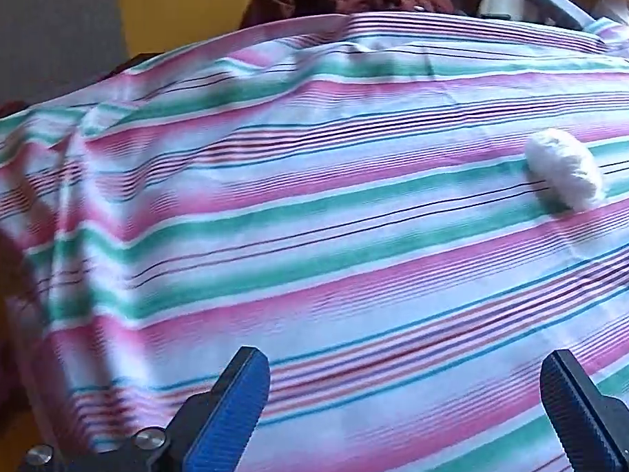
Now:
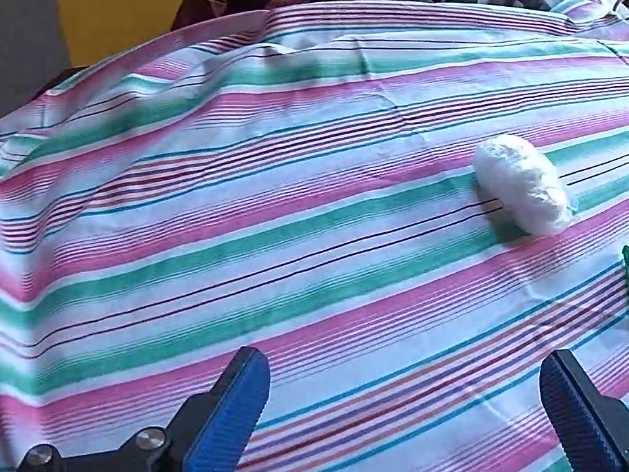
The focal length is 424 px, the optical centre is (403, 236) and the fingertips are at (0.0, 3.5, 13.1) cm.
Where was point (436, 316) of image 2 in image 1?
[499, 264]
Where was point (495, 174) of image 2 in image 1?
[544, 158]
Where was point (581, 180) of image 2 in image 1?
[612, 172]
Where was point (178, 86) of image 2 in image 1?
[270, 71]
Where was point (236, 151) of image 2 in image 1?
[327, 128]
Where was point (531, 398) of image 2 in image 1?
[575, 332]
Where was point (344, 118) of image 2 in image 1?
[417, 109]
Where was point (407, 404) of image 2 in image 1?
[475, 329]
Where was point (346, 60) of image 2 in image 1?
[415, 62]
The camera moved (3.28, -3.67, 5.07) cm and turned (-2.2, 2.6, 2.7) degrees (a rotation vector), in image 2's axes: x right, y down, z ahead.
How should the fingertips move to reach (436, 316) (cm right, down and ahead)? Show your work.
Match in image 1: (499, 264)
Lens distortion: small
Corrected for the turn = (499, 264) rotated by (2.2, -2.6, -2.7) degrees = (480, 243)
Parallax in y = 243 - 316 = -73 px
Pixels from centre = 243 - 236 = 7 px
Depth = (focal length * move down - pixels from centre * move ahead) / parallax = (424 * (-3.67) - 7 * 5.07) / (-73) = (-1556.08 - 35.49) / (-73) = -1591.57 / (-73) = 21.8 cm
Right of the camera = (x - centre x) * depth / focal length = (436 - 403) * 21.8 / 424 = 1.7 cm
Down from the camera = (y - centre y) * depth / focal length = (316 - 236) * 21.8 / 424 = 4.1 cm
Offset = (right, down, depth) - fingertips = (1.7, 4.1, 21.8) - (0.0, 3.5, 13.1) = (1.7, 0.6, 8.7) cm
If I closed now, would that point be between the fingertips? no
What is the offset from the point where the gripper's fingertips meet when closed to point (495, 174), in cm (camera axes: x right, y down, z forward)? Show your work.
Match in image 1: (544, 158)
Lens distortion: too large to triangulate
Depth by eye ≈ 25.4 cm
Right of the camera ≈ 5.7 cm
Down from the camera ≈ -3.8 cm
Offset = (right, down, depth) - fingertips = (5.7, -3.8, 25.4) - (0.0, 3.5, 13.1) = (5.7, -7.3, 12.3) cm
If I closed now, would that point be between the fingertips? no
